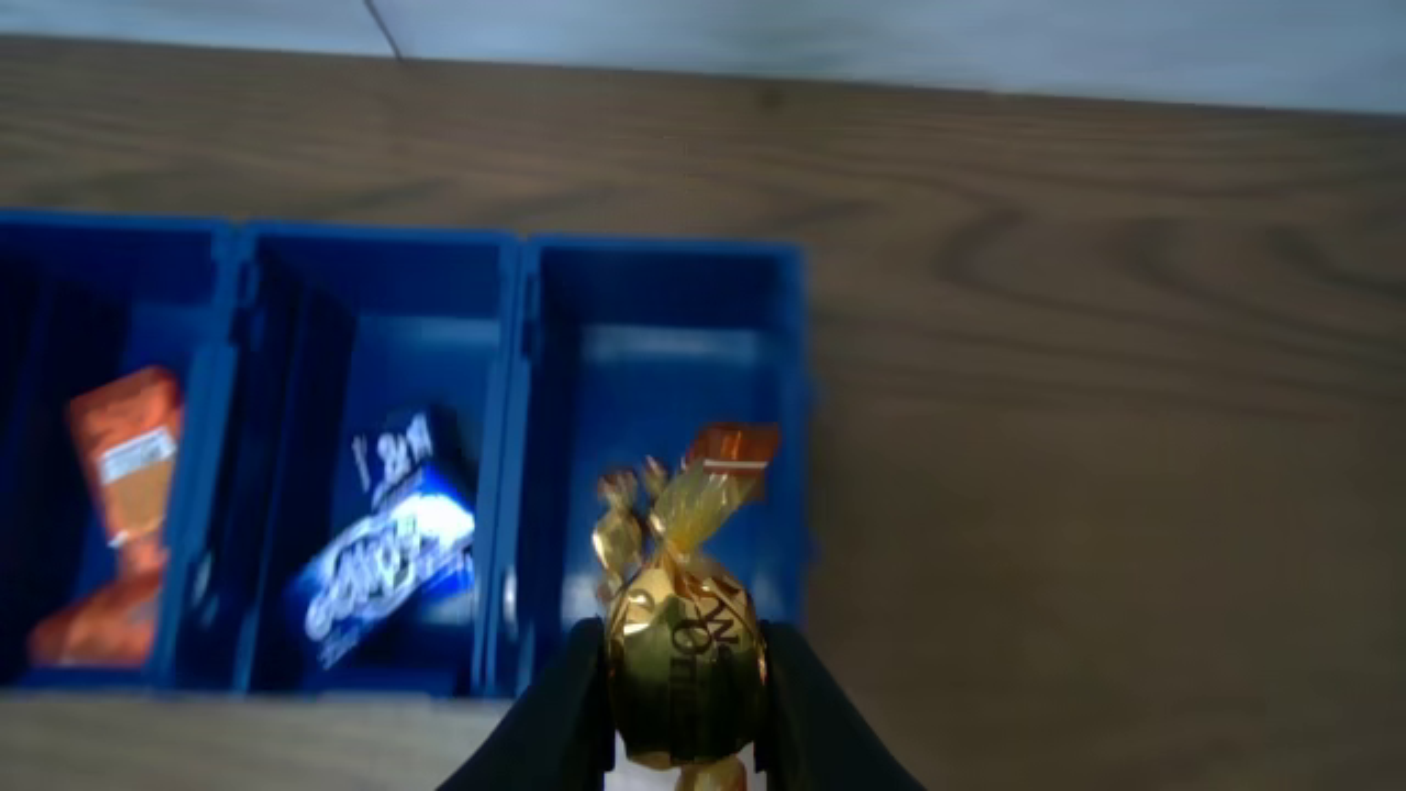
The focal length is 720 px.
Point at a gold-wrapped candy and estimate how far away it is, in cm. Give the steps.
Pixel: (686, 651)
Endpoints: (612, 601), (755, 608)
Size in the image = √((755 − 612)² + (608 − 601)²) = 143 px
Physical size ≈ 1.7 cm
Distance = focal length × physical size / size in the image = 720 × 1.7 / 143 = 8.6 cm
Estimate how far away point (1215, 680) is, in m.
0.309
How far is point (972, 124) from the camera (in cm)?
36.1
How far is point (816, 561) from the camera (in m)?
0.314
